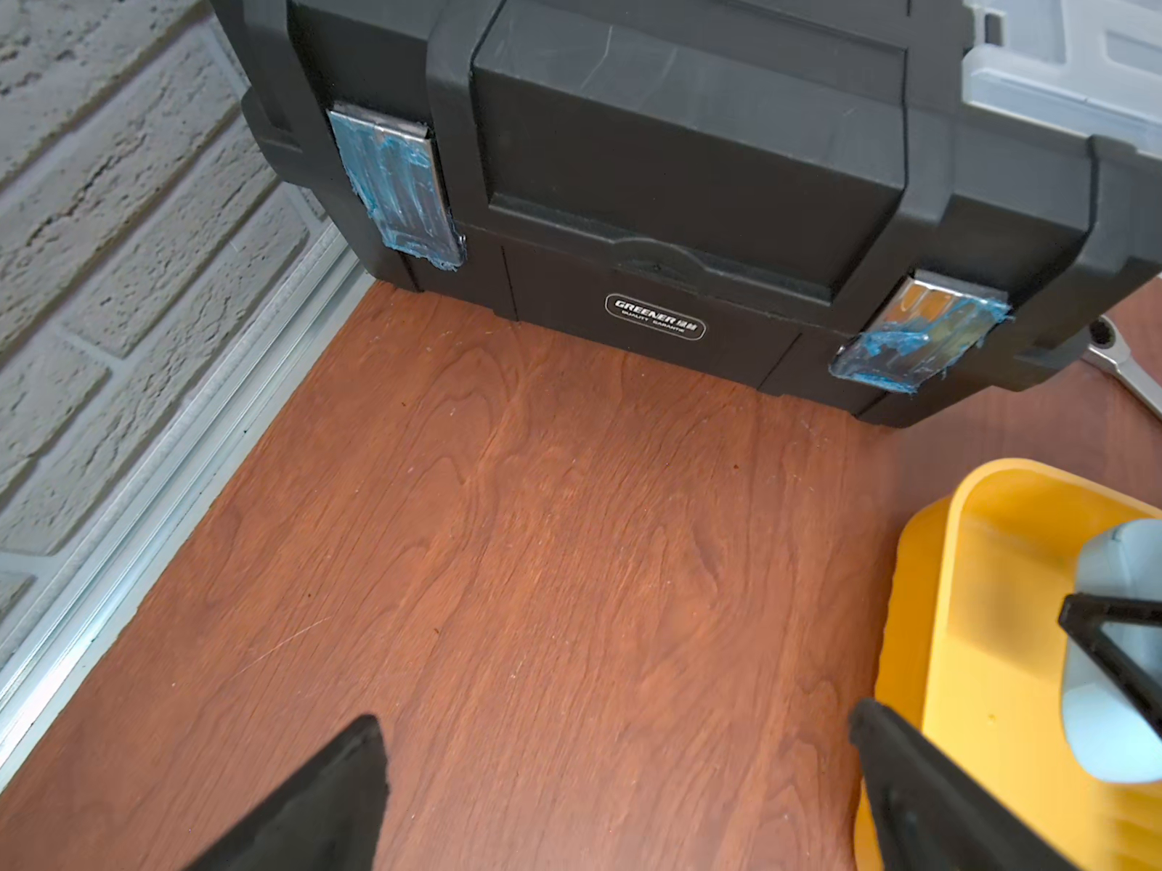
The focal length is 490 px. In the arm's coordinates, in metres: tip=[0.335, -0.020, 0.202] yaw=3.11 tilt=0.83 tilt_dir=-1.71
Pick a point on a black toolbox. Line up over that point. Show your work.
Black toolbox: at (699, 173)
Where the gripper would land: (593, 663)
Error right in the image ~ 0.032 m
Error up in the image ~ 0.179 m
Image right, in the arm's axes = (cos(yaw), sin(yaw)) = (cos(3.11), sin(3.11)) = (-1.000, 0.032)
Image up, in the arm's axes = (-sin(yaw), cos(yaw)) = (-0.032, -1.000)
Move = error right * image right + error up * image up = 0.032 * (-1.000, 0.032) + 0.179 * (-0.032, -1.000) = (-0.038, -0.178) m
New position = tip + move = (0.335, -0.020) + (-0.038, -0.178) = (0.297, -0.198) m
Length of the move = sqrt((-0.038)**2 + (-0.178)**2) = 0.182 m
Lined up before the move (within 0.02 m)? 0.182 >= 0.02, so no
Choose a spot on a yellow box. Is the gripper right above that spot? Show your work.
Yellow box: at (989, 549)
Where the gripper would land: (593, 663)
Error right in the image ~ 0.254 m
Error up in the image ~ 0.062 m
Image right, in the arm's axes = (cos(yaw), sin(yaw)) = (cos(3.11), sin(3.11)) = (-1.000, 0.032)
Image up, in the arm's axes = (-sin(yaw), cos(yaw)) = (-0.032, -1.000)
Move = error right * image right + error up * image up = 0.254 * (-1.000, 0.032) + 0.062 * (-0.032, -1.000) = (-0.256, -0.054) m
New position = tip + move = (0.335, -0.020) + (-0.256, -0.054) = (0.079, -0.074) m
Length of the move = sqrt((-0.256)**2 + (-0.054)**2) = 0.262 m
Lined up (within 0.02 m)? 0.262 >= 0.02, so no
